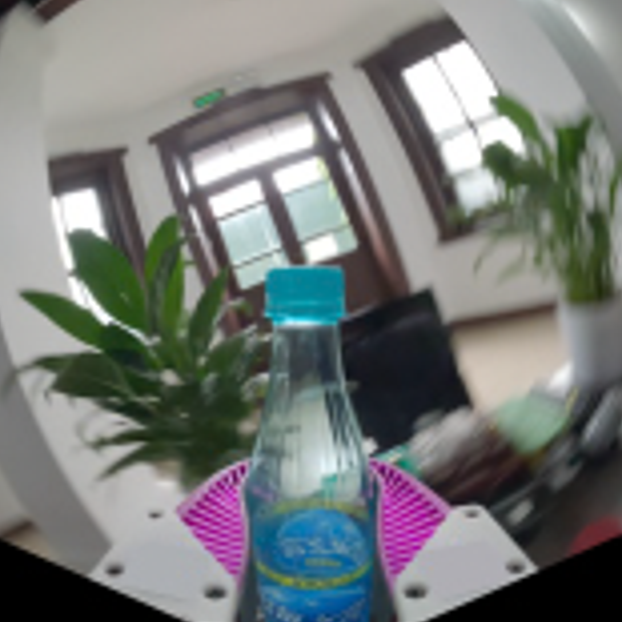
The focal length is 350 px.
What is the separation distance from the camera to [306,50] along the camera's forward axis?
2747 millimetres

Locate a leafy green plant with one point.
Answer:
(138, 323)

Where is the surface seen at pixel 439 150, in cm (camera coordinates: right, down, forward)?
(111.4, -139.7, 267.2)

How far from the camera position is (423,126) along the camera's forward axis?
2674mm

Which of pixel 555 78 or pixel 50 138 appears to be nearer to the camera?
pixel 555 78

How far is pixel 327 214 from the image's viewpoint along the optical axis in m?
3.287

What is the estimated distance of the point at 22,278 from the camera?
77.4cm

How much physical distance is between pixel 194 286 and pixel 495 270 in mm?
2714

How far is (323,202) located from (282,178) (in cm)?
46.3

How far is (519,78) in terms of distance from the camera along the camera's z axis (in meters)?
0.974

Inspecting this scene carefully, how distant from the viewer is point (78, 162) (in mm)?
2588

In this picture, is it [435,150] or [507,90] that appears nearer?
[507,90]

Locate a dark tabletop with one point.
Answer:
(619, 467)

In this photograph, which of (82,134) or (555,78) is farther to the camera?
(82,134)

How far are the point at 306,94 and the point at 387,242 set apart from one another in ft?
5.512

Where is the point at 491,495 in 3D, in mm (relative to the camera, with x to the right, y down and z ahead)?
(237, 239, 365)

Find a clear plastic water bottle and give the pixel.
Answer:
(311, 475)

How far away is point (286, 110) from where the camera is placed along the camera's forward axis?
313.2 centimetres

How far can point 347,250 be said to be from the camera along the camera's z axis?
3.301 metres

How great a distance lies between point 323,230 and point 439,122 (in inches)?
59.70
